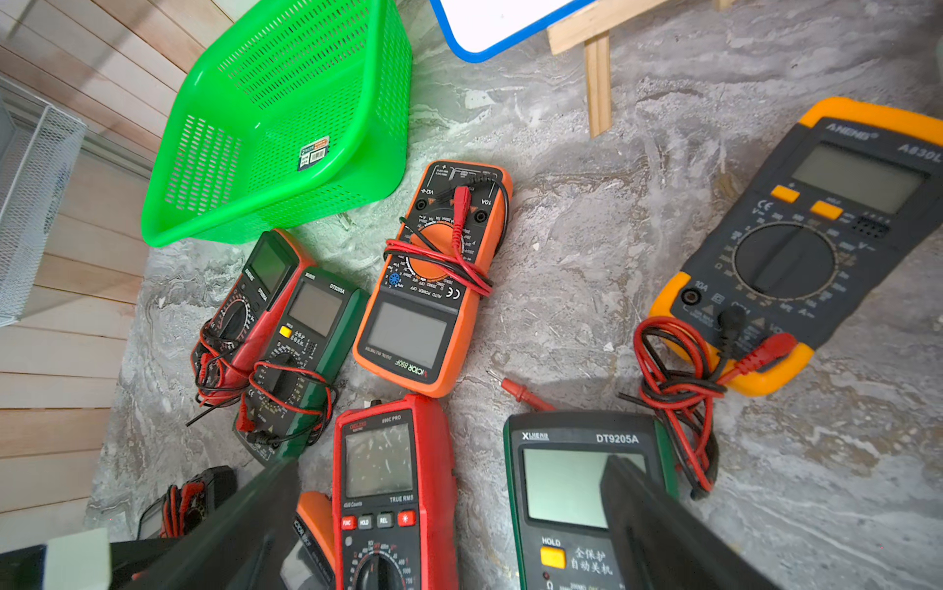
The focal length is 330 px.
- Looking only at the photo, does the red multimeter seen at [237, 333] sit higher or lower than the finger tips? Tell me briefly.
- In the photo, the red multimeter seen at [237, 333] appears higher than the finger tips.
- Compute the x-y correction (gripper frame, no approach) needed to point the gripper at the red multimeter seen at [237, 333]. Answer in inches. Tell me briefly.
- You'd move 9.5 in left and 4.5 in down.
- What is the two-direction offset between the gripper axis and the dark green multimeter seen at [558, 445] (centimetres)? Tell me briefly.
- Move the gripper 6.0 cm right and 7.1 cm down.
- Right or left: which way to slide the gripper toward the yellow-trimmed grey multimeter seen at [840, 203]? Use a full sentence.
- With the gripper as reference, the yellow-trimmed grey multimeter seen at [840, 203] sits to the right.
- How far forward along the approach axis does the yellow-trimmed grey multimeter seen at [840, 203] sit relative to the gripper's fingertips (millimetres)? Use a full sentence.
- In the pointing direction, the distance still to close between the jaws and the yellow-trimmed grey multimeter seen at [840, 203] is 100 mm.
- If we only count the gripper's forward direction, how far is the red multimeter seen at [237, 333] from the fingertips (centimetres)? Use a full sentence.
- The fingertips would draw level with the red multimeter seen at [237, 333] after a forward move of 24.5 cm.
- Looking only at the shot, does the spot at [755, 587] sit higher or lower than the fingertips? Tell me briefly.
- In the shot, the spot at [755, 587] appears lower than the fingertips.
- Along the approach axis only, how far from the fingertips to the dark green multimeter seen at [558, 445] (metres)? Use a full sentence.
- The dark green multimeter seen at [558, 445] lies ahead of the gripper tips, along the gripper axis, by 0.070 m.
